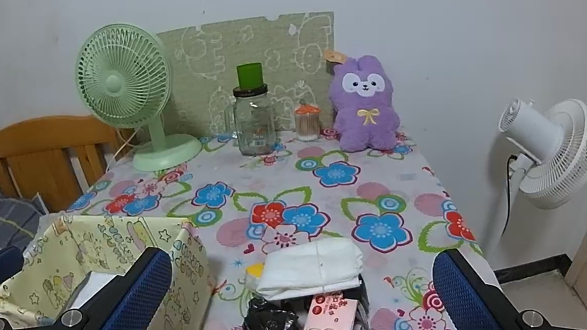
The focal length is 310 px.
If you resized a life-size image of the purple plush rabbit to match the actual dimensions of the pink packet seen at 331,314, would you be shrinking it?
yes
A case fits the white cloth seen at 326,263 snugly. Would there be room to spare if the purple plush rabbit were put in it instead?
no
Which of the pink packet seen at 331,314 or the purple plush rabbit survives longer if the picture is cropped upward from its bottom?
the purple plush rabbit
